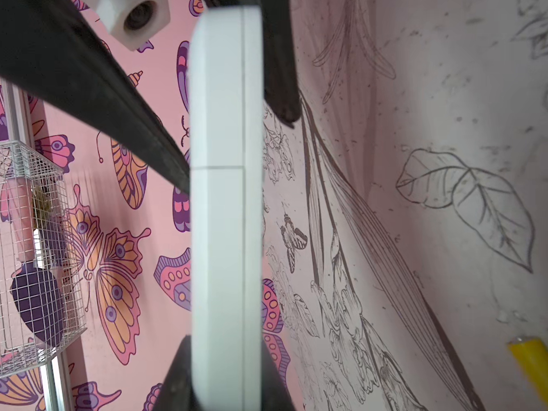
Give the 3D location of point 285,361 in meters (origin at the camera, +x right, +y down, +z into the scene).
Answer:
(0.015, 0.269, 0.533)

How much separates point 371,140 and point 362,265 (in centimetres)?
9.1

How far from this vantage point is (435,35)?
0.434 ft

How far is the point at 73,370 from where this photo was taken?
436mm

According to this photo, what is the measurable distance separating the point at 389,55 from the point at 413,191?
6.8 centimetres

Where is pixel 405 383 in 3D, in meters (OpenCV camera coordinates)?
(0.087, 0.113, 0.213)

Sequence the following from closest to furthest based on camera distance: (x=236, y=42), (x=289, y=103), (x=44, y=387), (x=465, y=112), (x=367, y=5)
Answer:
(x=236, y=42) → (x=289, y=103) → (x=465, y=112) → (x=367, y=5) → (x=44, y=387)

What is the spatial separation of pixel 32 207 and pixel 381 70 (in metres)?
0.412

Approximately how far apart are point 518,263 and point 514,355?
3.4cm

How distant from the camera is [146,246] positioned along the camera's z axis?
49.4 centimetres

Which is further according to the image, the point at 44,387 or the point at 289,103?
the point at 44,387

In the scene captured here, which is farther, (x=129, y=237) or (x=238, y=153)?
(x=129, y=237)

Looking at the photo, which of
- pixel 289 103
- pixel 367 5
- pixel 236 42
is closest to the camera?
pixel 236 42

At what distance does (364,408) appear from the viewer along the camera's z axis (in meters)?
0.284

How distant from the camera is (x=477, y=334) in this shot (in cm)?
15.2

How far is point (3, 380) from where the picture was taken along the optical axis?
0.403 meters

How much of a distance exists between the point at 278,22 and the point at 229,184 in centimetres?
4.0

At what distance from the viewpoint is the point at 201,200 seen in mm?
60

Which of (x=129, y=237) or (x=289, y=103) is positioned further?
(x=129, y=237)

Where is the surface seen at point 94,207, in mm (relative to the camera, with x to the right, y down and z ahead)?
(-344, 5, 476)

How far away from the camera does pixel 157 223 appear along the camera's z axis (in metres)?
0.504

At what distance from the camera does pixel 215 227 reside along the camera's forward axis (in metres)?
0.061

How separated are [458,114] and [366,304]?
5.92 inches
